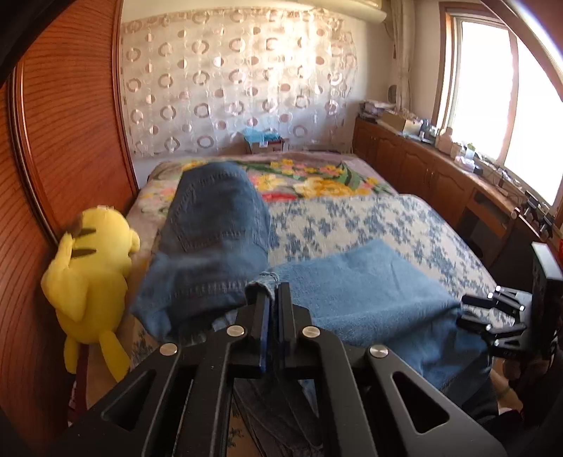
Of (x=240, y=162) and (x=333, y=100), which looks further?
(x=333, y=100)

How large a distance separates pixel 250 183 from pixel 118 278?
400 mm

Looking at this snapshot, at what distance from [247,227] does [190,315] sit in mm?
124

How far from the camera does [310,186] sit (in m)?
1.00

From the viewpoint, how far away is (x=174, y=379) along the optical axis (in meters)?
0.05

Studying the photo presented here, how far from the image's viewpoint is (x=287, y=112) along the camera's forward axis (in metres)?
1.72

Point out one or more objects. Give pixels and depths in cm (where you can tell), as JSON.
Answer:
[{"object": "leg", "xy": [267, 281]}, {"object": "bright flowered blanket", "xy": [317, 176], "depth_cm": 110.2}, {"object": "wooden wardrobe", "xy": [63, 141]}, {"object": "yellow plush toy", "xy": [92, 267], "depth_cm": 36.1}]

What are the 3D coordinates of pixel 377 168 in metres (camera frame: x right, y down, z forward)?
(0.917, -0.625, 1.759)

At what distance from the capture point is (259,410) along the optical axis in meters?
0.14

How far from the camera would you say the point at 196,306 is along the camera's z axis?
0.20 metres

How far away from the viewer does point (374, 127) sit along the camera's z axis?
1.65m

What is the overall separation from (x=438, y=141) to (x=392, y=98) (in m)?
0.77

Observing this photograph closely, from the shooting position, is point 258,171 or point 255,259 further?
point 258,171

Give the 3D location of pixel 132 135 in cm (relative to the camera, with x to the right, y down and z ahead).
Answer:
(-127.1, -89.1, 144.3)

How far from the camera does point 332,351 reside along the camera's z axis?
63 mm

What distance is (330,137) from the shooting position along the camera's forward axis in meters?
1.95

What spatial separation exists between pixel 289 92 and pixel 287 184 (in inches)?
46.16
